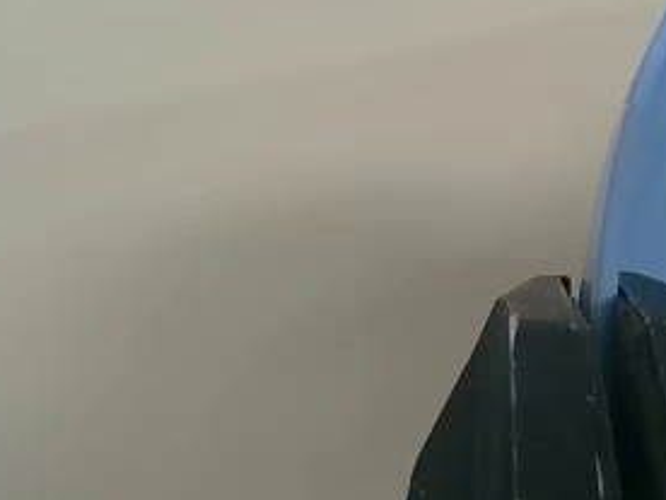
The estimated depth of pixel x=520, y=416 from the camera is 7.0 cm.
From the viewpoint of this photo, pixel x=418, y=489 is 7.2 cm away.
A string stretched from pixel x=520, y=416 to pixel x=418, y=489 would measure 0.9 cm.
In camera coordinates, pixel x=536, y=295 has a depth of 8.5 cm.
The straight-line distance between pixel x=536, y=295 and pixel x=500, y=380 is 1.3 cm.
